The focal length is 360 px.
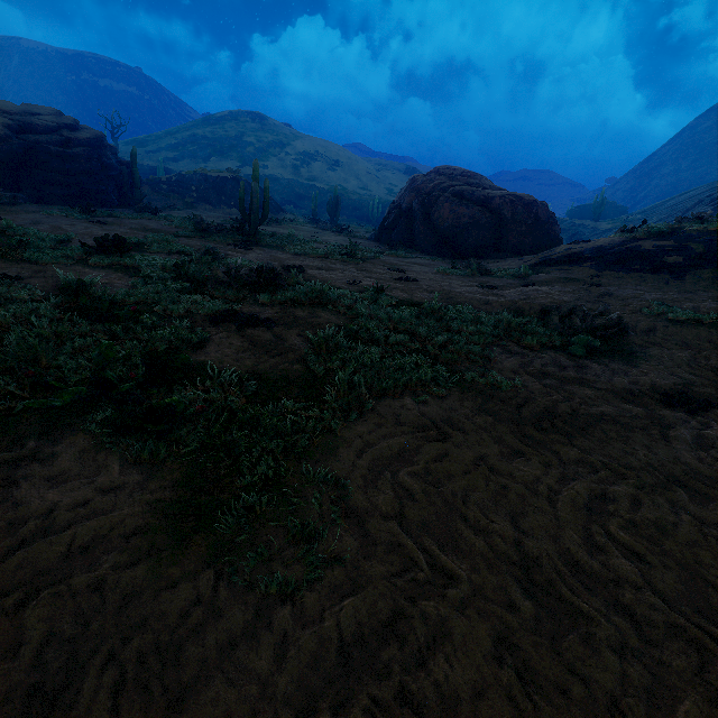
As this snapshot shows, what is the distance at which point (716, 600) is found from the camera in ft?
6.44

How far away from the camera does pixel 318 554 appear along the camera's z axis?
1.90m

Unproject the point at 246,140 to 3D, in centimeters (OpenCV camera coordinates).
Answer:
(-2090, -4046, 6656)

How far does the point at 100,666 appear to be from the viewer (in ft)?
4.47

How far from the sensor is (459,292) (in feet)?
31.0

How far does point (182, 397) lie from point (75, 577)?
156cm

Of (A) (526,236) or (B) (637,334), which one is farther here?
(A) (526,236)

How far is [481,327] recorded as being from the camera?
624cm

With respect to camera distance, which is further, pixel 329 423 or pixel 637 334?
pixel 637 334

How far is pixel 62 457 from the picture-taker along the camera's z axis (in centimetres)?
232

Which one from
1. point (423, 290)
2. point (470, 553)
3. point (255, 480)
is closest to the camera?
point (470, 553)

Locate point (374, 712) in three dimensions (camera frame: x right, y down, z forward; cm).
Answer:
(6, 131, 133)

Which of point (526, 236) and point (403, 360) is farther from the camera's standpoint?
point (526, 236)

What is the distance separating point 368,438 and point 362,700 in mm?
1714

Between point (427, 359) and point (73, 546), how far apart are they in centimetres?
371

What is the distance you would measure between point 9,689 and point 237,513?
101 cm

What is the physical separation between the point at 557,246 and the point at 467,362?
13.5 metres

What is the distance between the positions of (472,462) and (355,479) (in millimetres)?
997

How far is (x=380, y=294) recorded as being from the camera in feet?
24.9

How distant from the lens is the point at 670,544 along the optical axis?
229 cm

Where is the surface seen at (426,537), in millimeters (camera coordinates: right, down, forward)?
(399, 1052, 2111)

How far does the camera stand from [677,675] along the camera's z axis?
5.18ft

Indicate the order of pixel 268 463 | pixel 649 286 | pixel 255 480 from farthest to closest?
1. pixel 649 286
2. pixel 268 463
3. pixel 255 480
